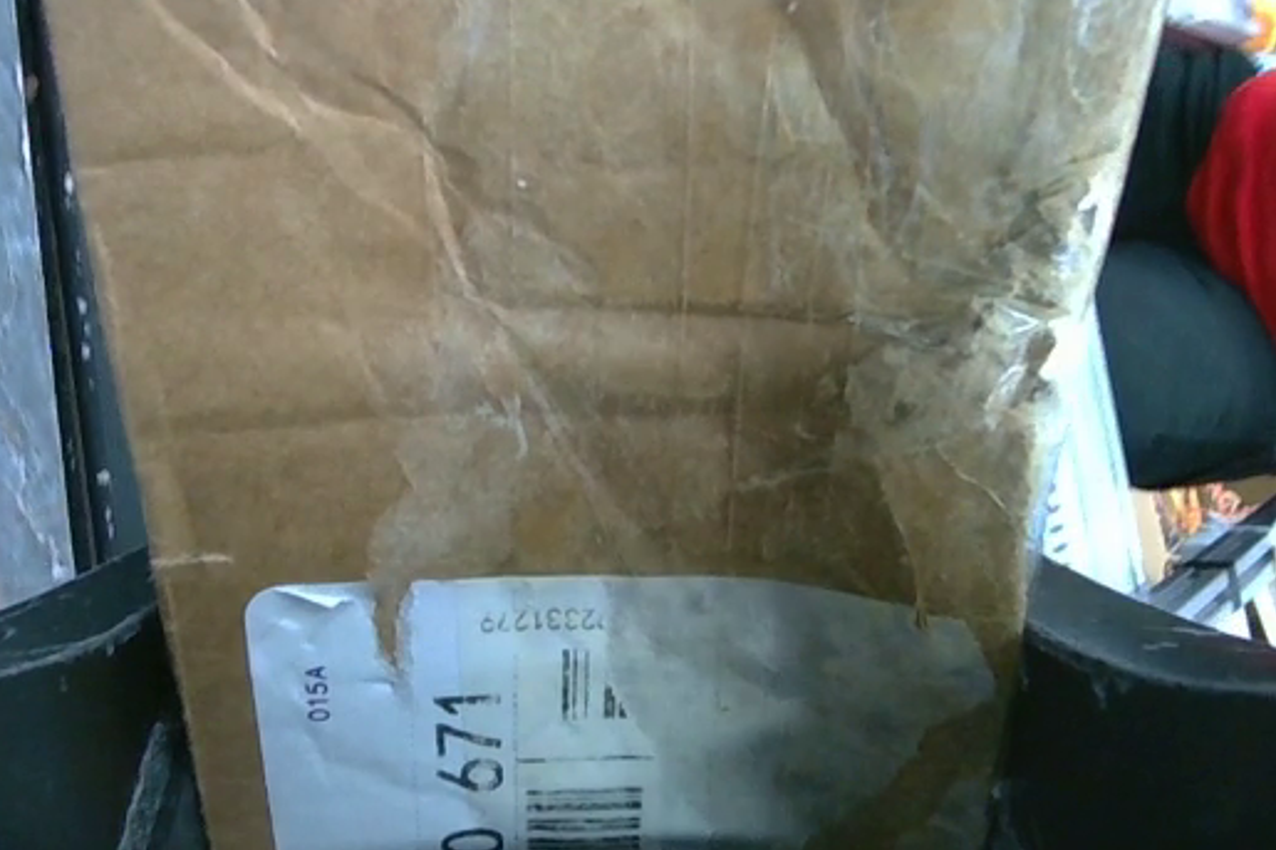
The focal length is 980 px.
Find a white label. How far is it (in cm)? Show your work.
Pixel: (585, 747)
Opposite edges: (263, 748), (915, 748)
Apparent size = 915 − 263 = 652 px
Real size ≈ 5.5 cm
Distance = focal length × real size ÷ apparent size = 980 × 5.5 ÷ 652 = 8.3 cm
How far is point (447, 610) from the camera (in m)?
0.076
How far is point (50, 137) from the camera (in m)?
0.250
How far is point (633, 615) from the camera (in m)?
0.076
